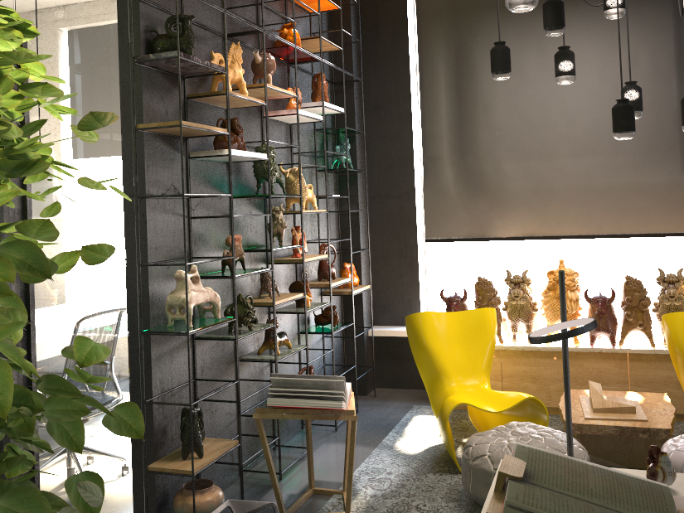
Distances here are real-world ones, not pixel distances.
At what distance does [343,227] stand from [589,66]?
2455 millimetres

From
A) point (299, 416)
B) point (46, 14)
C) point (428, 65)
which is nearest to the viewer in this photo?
point (46, 14)

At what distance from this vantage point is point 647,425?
4355 millimetres

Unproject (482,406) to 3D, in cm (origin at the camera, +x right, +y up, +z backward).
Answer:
(86, -92, -464)

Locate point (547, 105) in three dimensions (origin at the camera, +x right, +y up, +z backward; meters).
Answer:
(1.72, 1.26, -6.09)

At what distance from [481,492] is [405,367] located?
2756 millimetres

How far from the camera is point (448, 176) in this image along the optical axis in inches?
252

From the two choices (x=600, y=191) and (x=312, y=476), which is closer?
(x=312, y=476)

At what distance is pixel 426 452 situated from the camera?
4941 millimetres

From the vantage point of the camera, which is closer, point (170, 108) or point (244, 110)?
point (170, 108)

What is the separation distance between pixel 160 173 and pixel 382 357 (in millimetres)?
3472

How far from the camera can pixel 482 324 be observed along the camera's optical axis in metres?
5.18

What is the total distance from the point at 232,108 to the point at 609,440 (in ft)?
10.0

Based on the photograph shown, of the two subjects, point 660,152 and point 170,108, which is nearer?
point 170,108

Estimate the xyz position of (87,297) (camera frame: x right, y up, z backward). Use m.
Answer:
(-1.16, -0.19, -3.37)

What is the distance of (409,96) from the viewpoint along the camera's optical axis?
6.46 meters

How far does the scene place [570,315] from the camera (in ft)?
18.2

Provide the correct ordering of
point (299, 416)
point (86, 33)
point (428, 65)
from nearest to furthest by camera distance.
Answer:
point (86, 33), point (299, 416), point (428, 65)

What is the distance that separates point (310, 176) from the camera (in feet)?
19.1

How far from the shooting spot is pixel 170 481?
3903 millimetres

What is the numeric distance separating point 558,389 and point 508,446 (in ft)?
6.17

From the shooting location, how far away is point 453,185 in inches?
252

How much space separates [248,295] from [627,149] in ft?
11.2
